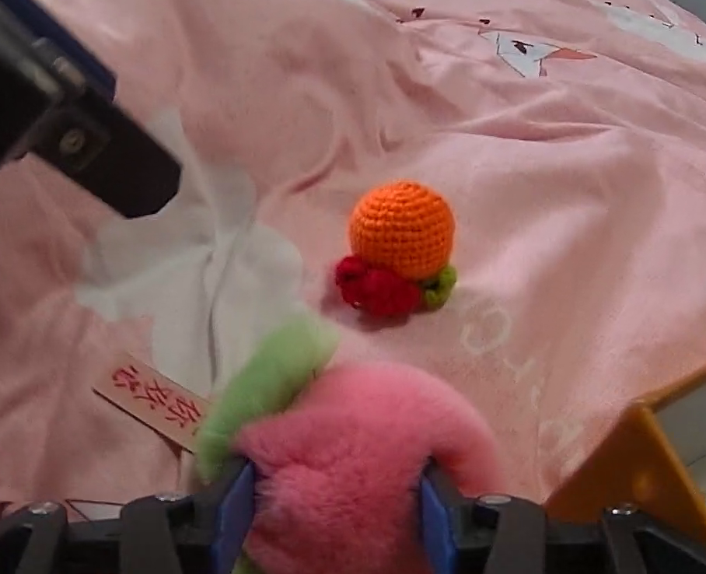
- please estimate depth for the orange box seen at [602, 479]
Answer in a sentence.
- The distance between the lens and the orange box seen at [602, 479] is 4.4 inches.
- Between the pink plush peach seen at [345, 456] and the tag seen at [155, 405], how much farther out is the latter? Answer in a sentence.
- The distance from the camera to the tag seen at [155, 405] minus the distance to the pink plush peach seen at [345, 456] comes out to 2.7 inches.
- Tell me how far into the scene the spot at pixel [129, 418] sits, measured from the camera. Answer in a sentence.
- Relative to the camera, the spot at pixel [129, 418] sits at a depth of 7.5 inches.
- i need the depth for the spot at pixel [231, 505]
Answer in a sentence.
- The estimated depth of the spot at pixel [231, 505] from the camera is 4.1 inches.
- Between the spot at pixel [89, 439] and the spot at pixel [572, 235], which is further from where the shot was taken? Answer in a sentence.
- Comparing how far the spot at pixel [572, 235] and the spot at pixel [89, 439] are from the camera, the farther is the spot at pixel [572, 235].
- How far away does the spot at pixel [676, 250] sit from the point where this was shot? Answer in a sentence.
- The distance from the camera to the spot at pixel [676, 250] is 11.1 inches.
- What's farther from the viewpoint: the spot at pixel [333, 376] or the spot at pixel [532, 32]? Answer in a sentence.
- Measured from the camera, the farther of the spot at pixel [333, 376] and the spot at pixel [532, 32] is the spot at pixel [532, 32].
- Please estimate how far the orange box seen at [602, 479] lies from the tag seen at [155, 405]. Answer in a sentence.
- A straight line from the orange box seen at [602, 479] to the tag seen at [155, 405] would be 5.9 inches long.
